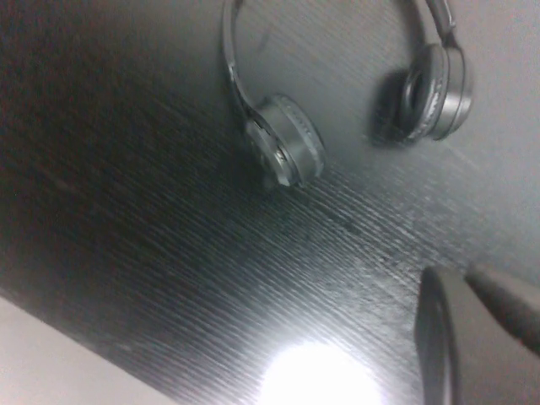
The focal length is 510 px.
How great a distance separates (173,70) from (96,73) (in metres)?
0.049

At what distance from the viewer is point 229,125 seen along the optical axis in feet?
1.127

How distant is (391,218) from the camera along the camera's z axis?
36.2 cm

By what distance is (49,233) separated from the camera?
32.8cm

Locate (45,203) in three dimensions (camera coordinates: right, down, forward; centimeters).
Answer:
(-13.8, -0.3, 32.8)

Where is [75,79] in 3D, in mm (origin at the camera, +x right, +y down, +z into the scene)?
(-120, -82, 328)

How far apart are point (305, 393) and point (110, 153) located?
0.696 ft

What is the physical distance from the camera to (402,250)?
0.364 m

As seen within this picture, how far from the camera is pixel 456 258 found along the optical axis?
37.0 cm

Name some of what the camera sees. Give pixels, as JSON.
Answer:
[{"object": "headphones", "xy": [292, 139]}]

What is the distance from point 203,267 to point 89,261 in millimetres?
74

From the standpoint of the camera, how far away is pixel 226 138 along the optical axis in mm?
344

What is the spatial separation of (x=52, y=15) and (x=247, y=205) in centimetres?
17.3

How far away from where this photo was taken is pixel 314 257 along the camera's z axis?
35.6 cm

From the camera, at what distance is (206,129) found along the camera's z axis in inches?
13.44
